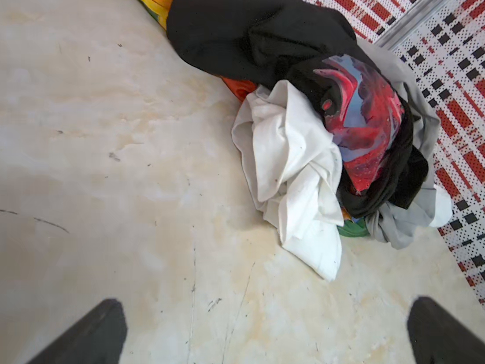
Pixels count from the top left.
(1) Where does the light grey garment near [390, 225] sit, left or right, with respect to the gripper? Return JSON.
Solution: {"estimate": "right"}
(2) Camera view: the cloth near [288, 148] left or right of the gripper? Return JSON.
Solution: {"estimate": "right"}
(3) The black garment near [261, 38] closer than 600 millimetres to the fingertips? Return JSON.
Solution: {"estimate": true}
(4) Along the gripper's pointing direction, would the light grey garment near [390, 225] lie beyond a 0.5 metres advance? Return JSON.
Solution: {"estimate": false}
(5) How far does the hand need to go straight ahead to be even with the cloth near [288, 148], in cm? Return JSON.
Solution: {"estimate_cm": 21.6}
